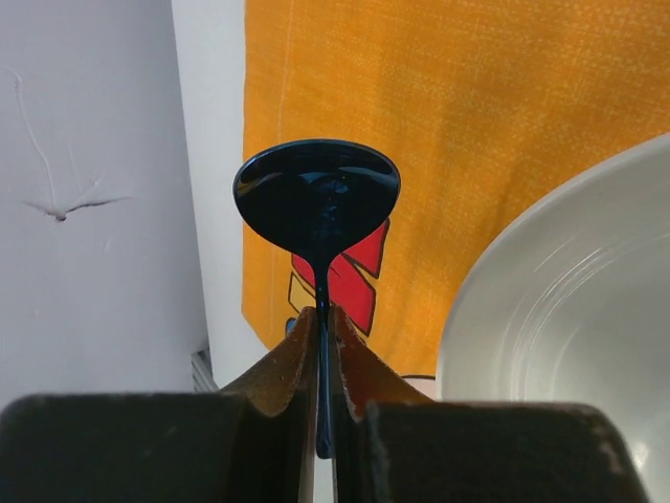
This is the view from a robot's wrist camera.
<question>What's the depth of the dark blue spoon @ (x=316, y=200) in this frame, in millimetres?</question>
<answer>around 122 millimetres</answer>
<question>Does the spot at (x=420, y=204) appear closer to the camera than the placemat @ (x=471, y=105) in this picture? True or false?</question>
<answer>false</answer>
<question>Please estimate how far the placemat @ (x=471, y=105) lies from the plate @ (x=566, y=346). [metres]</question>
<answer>around 0.079 metres</answer>
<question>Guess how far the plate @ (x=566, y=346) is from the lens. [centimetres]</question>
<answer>around 12.0 centimetres</answer>
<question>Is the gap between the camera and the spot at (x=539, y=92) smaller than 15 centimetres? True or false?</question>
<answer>true</answer>
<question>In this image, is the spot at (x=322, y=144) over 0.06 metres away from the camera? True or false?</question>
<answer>true</answer>
